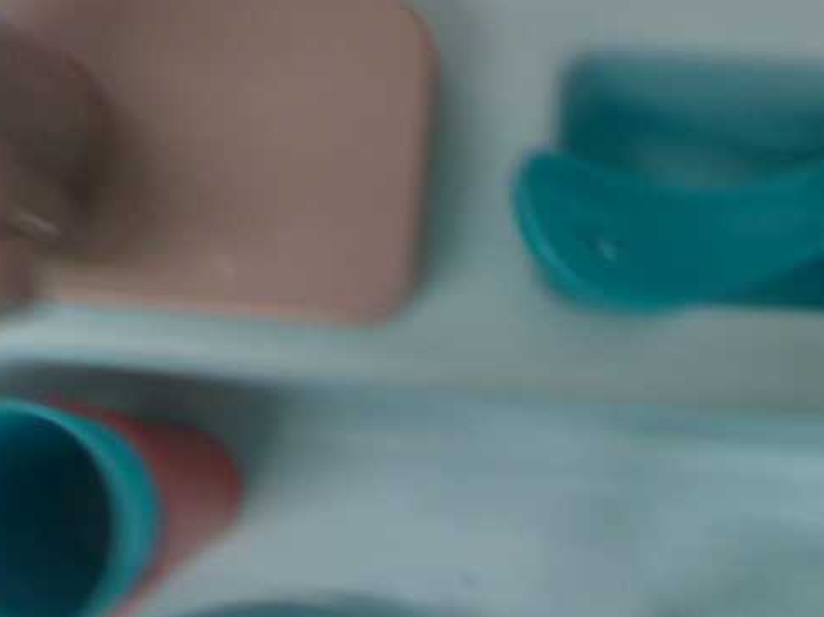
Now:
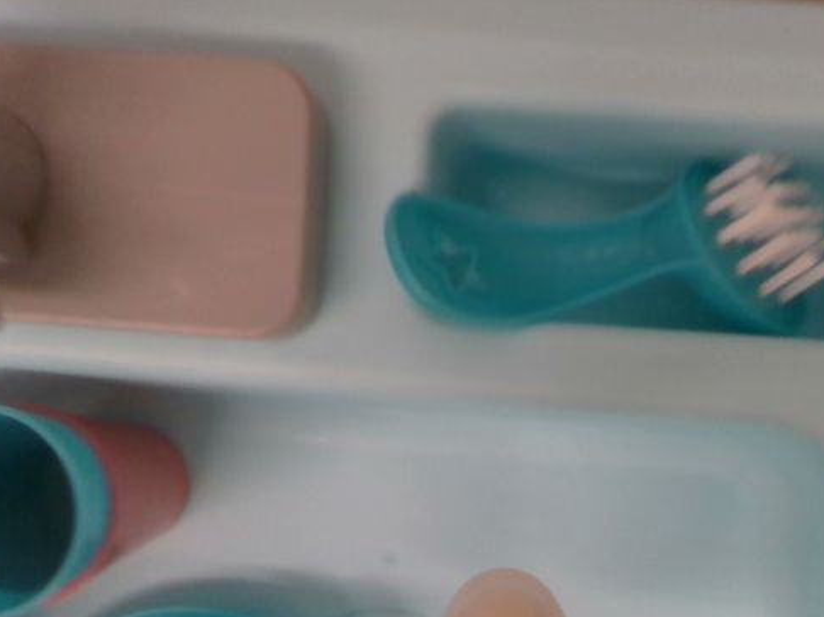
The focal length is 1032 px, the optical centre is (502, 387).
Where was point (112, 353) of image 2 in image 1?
[172, 341]
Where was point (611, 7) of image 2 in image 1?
out of view
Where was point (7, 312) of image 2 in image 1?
[53, 292]
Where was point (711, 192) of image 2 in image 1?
out of view
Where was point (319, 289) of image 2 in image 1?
[427, 263]
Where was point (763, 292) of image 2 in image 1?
out of view
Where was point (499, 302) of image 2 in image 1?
[645, 281]
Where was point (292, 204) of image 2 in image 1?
[403, 156]
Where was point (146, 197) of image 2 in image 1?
[222, 146]
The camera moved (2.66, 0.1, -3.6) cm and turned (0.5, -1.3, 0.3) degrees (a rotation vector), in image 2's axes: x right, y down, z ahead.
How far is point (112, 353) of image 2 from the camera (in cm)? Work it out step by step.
In image 1: (172, 341)
Lens distortion: small
Without the rotation = (172, 341) rotated by (-0.5, 1.3, -0.3) degrees = (198, 352)
Shift in x = 198 - 112 = 86 px
Pixels from centre = 198 - 502 = -304 px
Depth = (focal length * move right - pixels from centre * move ahead) / shift = (1032 * 2.66 - (-304) * (-3.6)) / 86 = (2745.12 - 1094.4) / 86 = 1650.72 / 86 = 19.2 cm
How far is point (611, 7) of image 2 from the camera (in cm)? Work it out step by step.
In image 1: out of view, so can't triangulate
Depth by eye ~ 19.9 cm
